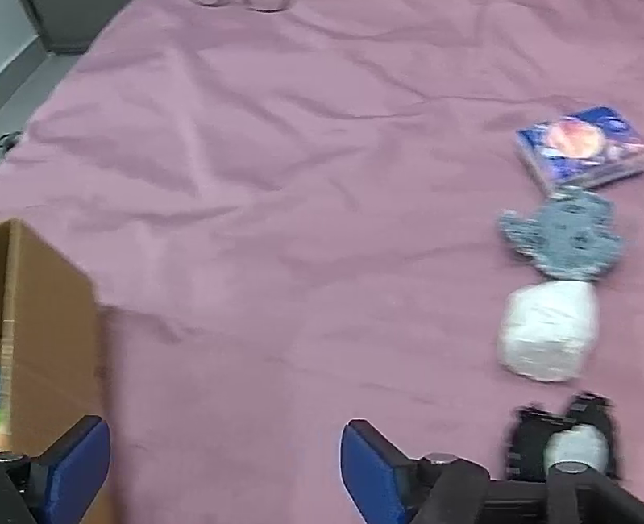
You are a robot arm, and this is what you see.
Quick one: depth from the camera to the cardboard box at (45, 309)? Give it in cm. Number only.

28.0

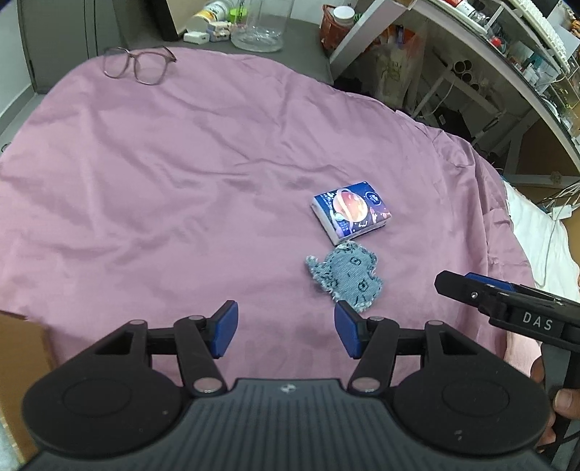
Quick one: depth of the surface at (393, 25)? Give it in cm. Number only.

54.7

